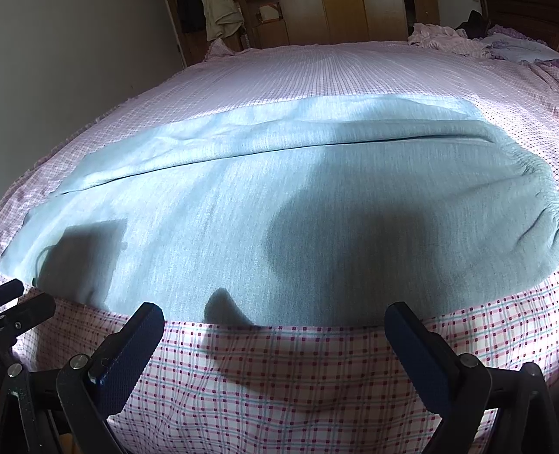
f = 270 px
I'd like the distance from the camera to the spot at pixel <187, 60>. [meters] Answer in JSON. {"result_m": 3.24}
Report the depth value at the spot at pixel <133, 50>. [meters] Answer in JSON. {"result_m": 2.22}
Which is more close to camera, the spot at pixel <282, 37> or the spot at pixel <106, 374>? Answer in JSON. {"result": "spot at pixel <106, 374>"}
